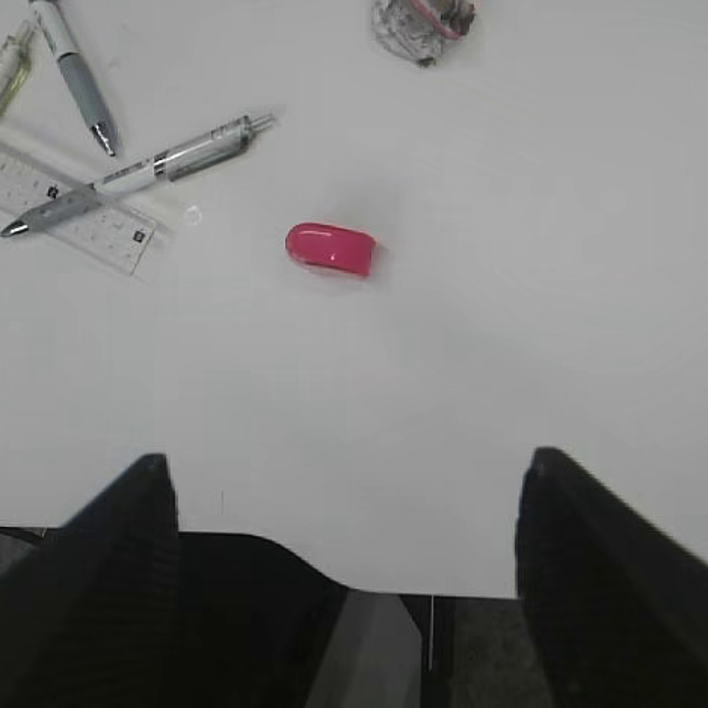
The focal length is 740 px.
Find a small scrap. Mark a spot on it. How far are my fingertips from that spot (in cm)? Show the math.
Where the fingertips would meet: pixel (342, 473), depth ~ 12.1 cm
Small scrap: pixel (418, 17), depth ~ 33.0 cm
Forward = object depth - fingertip depth = 33.0 - 12.1 = 20.9 cm
Right of the fingertips ~ 3.2 cm
Down from the fingertips ~ -15.9 cm
Total distance = sqrt(forward**2 + right**2 + down**2) = sqrt(20.9**2 + 3.2**2 + (-15.9)**2) = 26.5 cm
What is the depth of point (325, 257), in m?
0.323
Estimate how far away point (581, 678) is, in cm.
9.5
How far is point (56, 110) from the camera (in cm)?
38.4
